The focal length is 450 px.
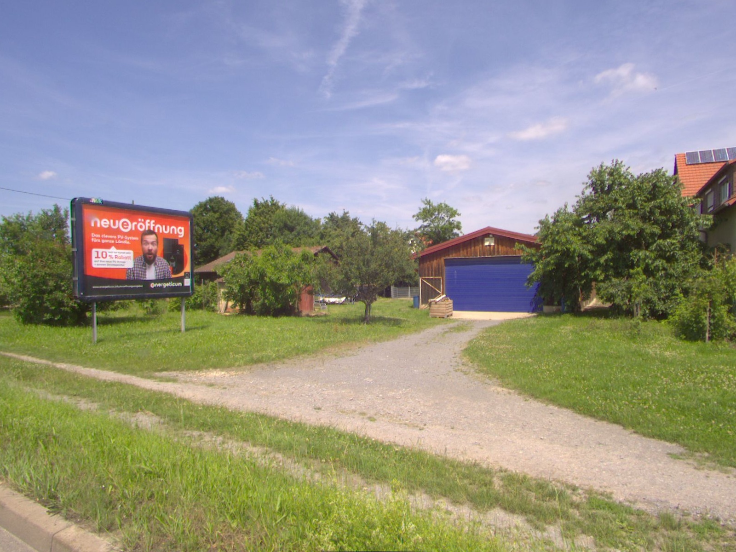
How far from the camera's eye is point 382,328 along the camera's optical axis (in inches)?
728

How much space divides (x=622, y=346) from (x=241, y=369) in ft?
31.9

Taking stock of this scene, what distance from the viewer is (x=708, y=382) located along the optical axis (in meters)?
7.58

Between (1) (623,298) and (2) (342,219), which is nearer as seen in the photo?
(1) (623,298)

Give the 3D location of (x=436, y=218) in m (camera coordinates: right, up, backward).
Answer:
(9.06, 7.26, -59.96)

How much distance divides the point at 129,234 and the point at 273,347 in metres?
5.74

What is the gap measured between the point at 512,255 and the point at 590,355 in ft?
56.5

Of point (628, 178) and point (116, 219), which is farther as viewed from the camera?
point (628, 178)

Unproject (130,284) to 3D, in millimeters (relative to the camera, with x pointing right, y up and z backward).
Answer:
(-7356, -252, -14016)

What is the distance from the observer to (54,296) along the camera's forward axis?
17.3 metres

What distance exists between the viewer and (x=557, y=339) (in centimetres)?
1370

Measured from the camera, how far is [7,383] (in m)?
6.83

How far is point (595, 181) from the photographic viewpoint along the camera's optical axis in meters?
21.1

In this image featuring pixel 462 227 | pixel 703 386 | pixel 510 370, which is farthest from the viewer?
pixel 462 227

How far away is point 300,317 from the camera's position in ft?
67.3

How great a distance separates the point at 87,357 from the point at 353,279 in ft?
34.6

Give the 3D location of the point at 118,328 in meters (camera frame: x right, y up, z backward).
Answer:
(-9.30, -1.87, -16.83)

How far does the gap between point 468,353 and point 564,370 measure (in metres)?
3.49

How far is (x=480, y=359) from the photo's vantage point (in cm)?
1116

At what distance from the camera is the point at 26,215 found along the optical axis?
57.4 meters

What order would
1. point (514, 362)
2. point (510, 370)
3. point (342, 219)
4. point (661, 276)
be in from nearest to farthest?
point (510, 370)
point (514, 362)
point (661, 276)
point (342, 219)

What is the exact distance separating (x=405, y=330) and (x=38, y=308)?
15312 mm

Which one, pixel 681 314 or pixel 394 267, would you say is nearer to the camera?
pixel 681 314
